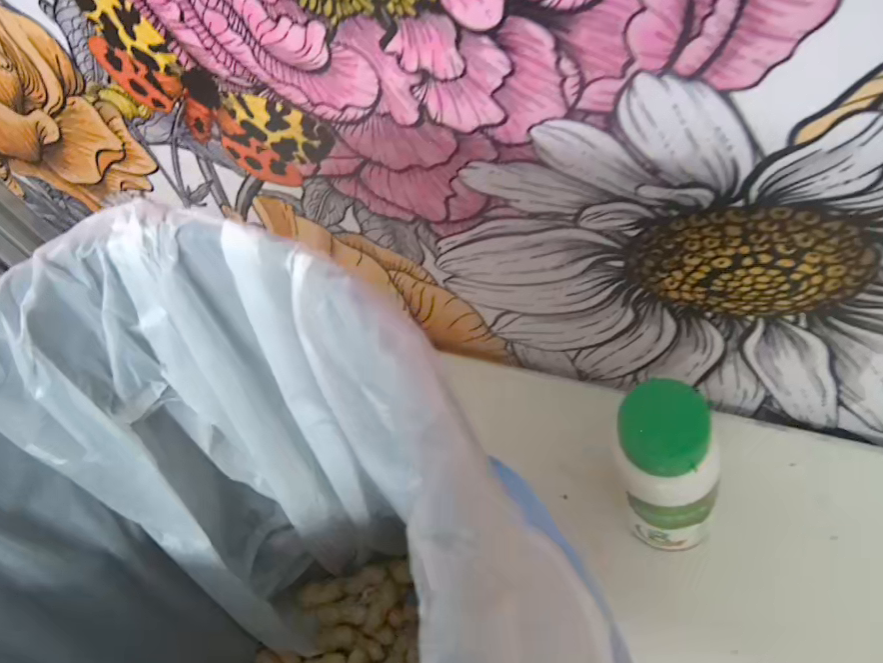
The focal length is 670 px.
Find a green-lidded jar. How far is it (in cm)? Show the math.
Position in the image: (665, 429)
Endpoints: (617, 464), (718, 464)
Apparent size = 718 - 617 = 101 px
Physical size ≈ 4.4 cm
Depth = focal length × physical size / apparent size = 670 × 4.4 / 101 = 29.2 cm
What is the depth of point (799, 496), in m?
0.364
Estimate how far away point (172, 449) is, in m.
0.292
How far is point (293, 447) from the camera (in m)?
0.293
